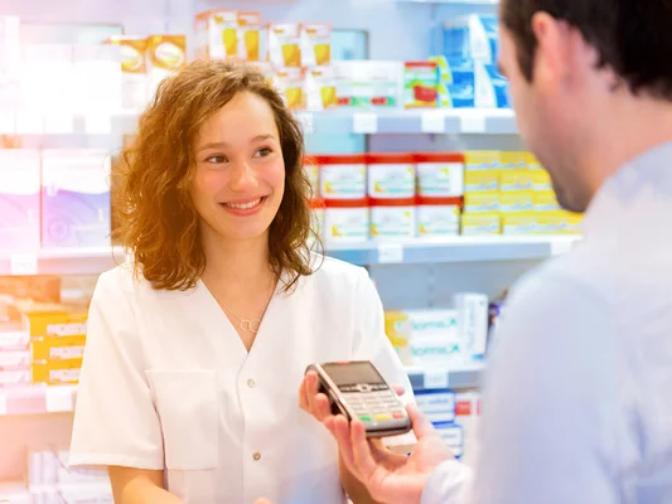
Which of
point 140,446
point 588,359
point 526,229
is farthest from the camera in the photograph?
point 526,229

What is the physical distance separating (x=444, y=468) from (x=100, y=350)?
102 centimetres

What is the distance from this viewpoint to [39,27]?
11.6 ft

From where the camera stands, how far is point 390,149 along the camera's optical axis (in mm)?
3995

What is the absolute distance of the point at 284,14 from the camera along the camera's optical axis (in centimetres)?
380

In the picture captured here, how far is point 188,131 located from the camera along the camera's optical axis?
6.90ft

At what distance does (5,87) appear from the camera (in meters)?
3.14

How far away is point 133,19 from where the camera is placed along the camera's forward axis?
3630mm

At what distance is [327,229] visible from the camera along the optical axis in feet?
11.5

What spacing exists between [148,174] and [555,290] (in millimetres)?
1467

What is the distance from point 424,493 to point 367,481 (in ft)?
0.87

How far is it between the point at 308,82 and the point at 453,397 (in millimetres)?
1224

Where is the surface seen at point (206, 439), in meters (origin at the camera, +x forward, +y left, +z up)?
(2.05, 0.25, -0.37)

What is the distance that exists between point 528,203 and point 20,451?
2.00m

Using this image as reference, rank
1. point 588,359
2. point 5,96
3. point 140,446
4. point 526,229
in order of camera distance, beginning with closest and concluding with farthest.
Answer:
point 588,359 → point 140,446 → point 5,96 → point 526,229

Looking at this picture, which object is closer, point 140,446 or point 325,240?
point 140,446

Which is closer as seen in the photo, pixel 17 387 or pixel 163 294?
pixel 163 294

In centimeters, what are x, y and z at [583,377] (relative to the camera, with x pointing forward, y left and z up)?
(82, -19, -10)

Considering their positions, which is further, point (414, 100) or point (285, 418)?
point (414, 100)

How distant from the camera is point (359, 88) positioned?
11.4ft

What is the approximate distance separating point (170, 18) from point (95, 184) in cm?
78

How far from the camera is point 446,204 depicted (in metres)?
3.63

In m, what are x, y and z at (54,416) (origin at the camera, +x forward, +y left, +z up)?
(3.69, 0.99, -0.58)
